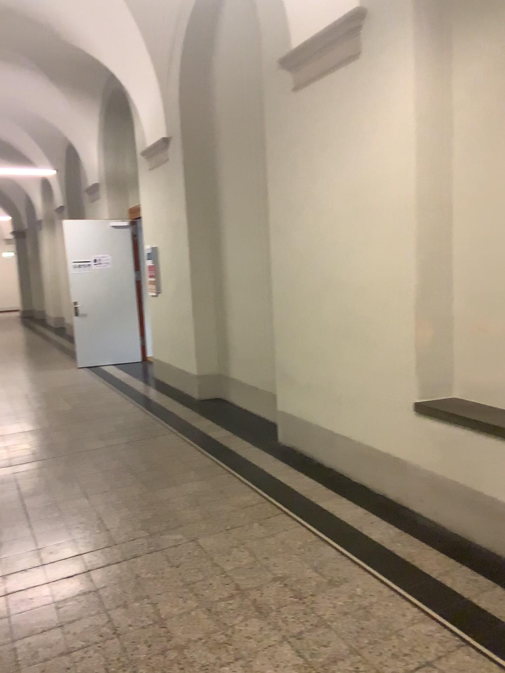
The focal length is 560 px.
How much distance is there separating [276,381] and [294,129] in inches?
81.0

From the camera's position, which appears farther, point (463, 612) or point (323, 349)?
point (323, 349)

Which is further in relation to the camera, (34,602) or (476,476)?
(476,476)

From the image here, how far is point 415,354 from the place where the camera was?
3295 mm

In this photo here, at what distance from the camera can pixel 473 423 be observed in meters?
2.94

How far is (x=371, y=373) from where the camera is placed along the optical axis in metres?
3.68

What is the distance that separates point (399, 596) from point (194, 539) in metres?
1.18

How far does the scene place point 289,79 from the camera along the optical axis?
413cm

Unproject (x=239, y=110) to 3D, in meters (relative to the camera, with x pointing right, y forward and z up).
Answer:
(-0.11, 4.87, 1.91)

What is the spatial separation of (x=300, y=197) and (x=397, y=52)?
1260 millimetres

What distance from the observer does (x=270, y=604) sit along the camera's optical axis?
2.54 m

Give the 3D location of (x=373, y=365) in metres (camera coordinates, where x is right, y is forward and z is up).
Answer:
(0.80, 3.65, -0.24)

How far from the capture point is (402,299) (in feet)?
10.9

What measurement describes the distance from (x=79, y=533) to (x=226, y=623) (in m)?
1.27

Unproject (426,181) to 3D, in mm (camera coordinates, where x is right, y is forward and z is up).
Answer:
(999, 3186, 845)

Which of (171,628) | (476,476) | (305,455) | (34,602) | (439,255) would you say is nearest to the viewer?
(171,628)

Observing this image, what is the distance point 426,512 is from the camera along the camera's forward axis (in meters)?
3.30

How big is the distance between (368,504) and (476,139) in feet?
7.35

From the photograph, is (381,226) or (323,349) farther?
(323,349)

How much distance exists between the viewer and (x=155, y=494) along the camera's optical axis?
3811 mm

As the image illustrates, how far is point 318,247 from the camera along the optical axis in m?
4.06

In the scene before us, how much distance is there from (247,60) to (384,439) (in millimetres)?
3267

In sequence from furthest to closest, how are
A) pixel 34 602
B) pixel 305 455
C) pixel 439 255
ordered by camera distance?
pixel 305 455 > pixel 439 255 > pixel 34 602
